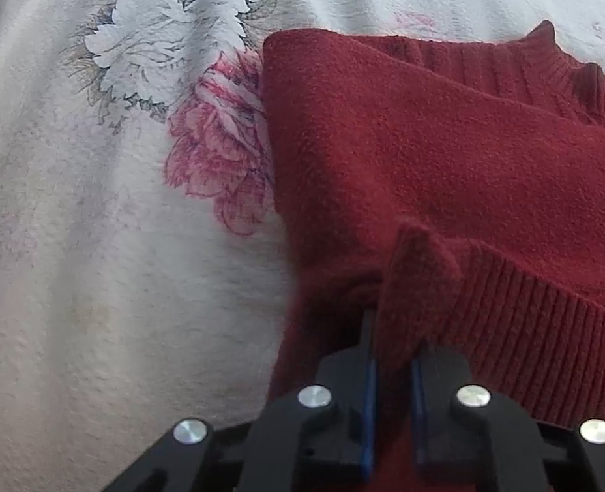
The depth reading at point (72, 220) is 17.2 cm.
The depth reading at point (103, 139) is 19.5 cm.
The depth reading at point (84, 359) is 14.5 cm.
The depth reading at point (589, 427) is 5.9 cm.
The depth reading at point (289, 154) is 17.2 cm.
